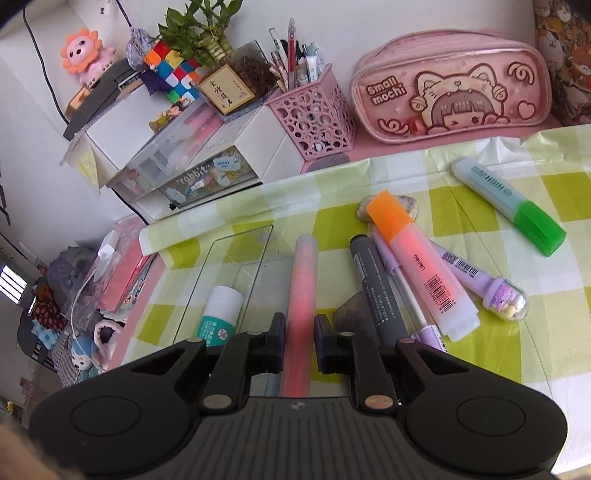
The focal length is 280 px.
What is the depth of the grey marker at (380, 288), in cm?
17.2
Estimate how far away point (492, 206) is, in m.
0.17
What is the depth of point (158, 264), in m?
0.39
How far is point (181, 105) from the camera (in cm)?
27.7
